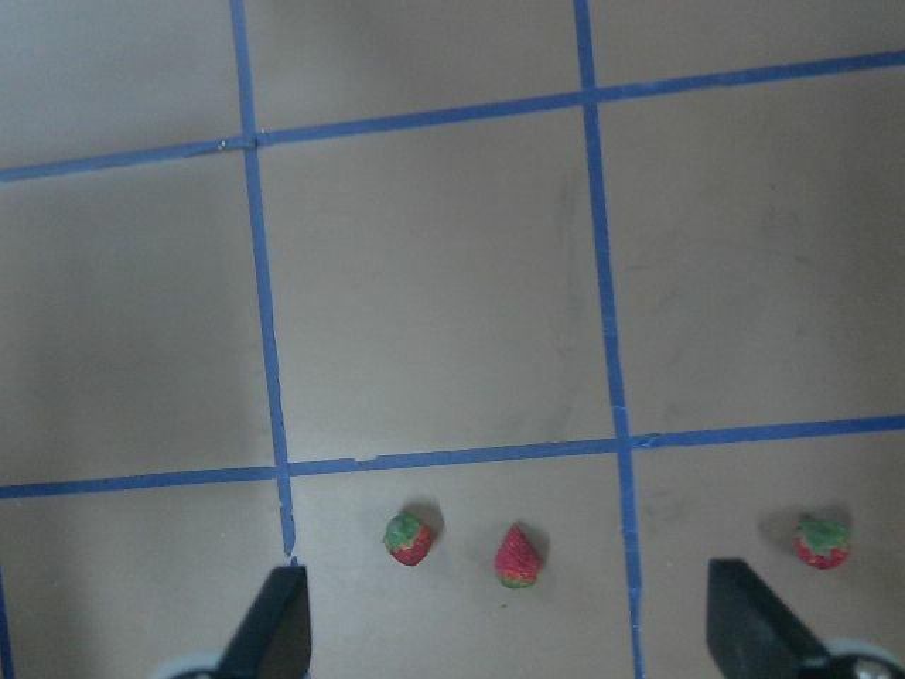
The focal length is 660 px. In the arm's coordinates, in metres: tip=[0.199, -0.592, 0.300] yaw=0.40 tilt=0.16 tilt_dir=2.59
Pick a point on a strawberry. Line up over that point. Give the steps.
Strawberry: pixel (822, 543)
Going straight down, the gripper lands at: (516, 433)
Gap right in the image ~ 0.193 m
Gap up in the image ~ -0.069 m
Image right, in the arm's axes = (cos(yaw), sin(yaw)) = (cos(0.40), sin(0.40)) = (0.921, 0.389)
Image up, in the arm's axes = (-sin(yaw), cos(yaw)) = (-0.389, 0.921)
Move = gap right * image right + gap up * image up = 0.193 * (0.921, 0.389) + (-0.069) * (-0.389, 0.921) = (0.205, 0.012) m
New position = tip + move = (0.199, -0.592) + (0.205, 0.012) = (0.404, -0.580) m
Length of the move = sqrt(0.205**2 + 0.012**2) = 0.205 m
Lined up already (within 0.02 m)? 0.205 >= 0.02, so no
